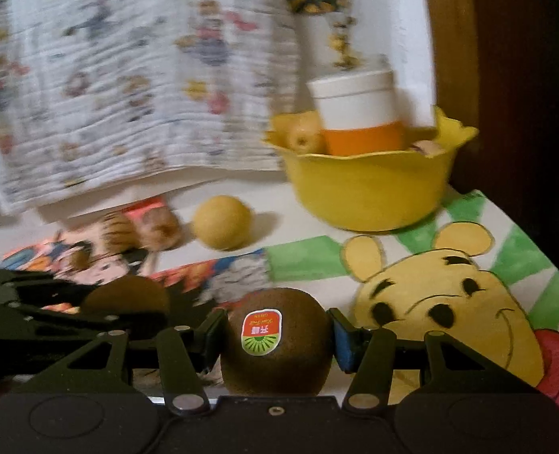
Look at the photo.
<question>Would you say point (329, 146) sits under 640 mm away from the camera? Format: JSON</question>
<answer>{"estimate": true}</answer>
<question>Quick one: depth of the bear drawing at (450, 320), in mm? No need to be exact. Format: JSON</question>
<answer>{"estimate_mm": 187}</answer>
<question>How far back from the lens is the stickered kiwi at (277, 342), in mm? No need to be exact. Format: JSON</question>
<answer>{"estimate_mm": 106}</answer>
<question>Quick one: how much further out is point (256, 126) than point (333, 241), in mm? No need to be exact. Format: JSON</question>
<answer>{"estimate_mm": 59}</answer>
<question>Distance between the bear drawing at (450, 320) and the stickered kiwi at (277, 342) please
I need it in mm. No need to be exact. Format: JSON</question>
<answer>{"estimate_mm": 152}</answer>
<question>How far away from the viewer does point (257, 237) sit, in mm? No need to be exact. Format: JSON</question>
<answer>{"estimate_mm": 321}</answer>
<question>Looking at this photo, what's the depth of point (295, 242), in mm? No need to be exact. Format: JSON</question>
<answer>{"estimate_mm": 303}</answer>
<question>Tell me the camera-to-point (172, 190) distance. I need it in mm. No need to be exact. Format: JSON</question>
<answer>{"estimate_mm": 397}</answer>
